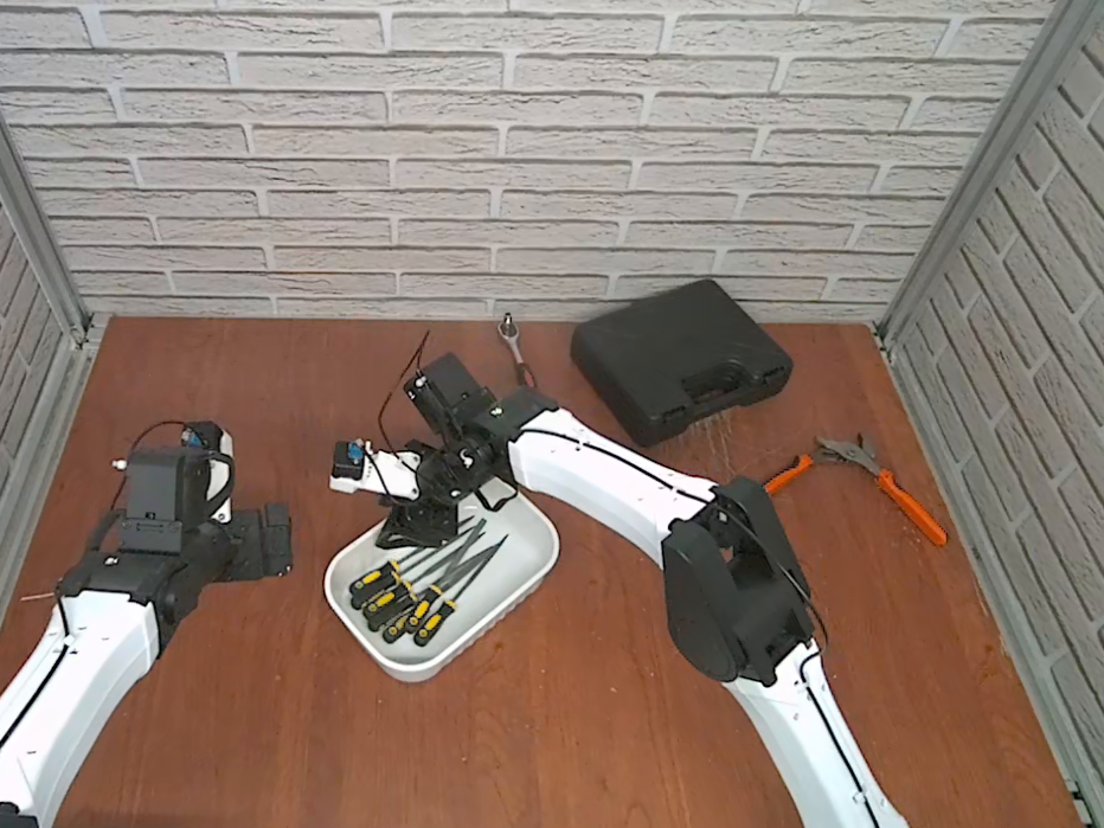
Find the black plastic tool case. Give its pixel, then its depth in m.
(663, 365), 1.139 m
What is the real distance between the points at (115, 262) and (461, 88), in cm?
54.3
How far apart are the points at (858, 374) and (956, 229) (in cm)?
21.9
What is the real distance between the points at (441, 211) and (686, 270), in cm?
36.0
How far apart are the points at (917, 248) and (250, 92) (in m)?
0.895
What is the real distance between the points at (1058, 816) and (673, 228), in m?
0.768
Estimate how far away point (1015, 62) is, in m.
0.965
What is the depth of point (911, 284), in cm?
118.8
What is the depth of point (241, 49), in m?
0.954
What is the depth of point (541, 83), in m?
0.987
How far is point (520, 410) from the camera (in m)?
0.761
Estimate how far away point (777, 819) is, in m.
0.822
